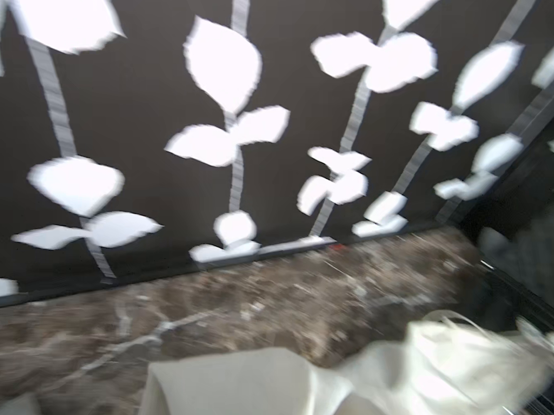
Report the depth value at the point at x=118, y=248. Tell me briefly.
Answer: 478 millimeters from the camera.
Which one is farther, camera-wise: the point at x=50, y=122 or the point at x=414, y=116? Tell me briefly.
Answer: Farther: the point at x=414, y=116
need distance the point at x=504, y=259 to the point at x=414, y=116
Tell me briefly.
Answer: Straight line: 379 millimeters.
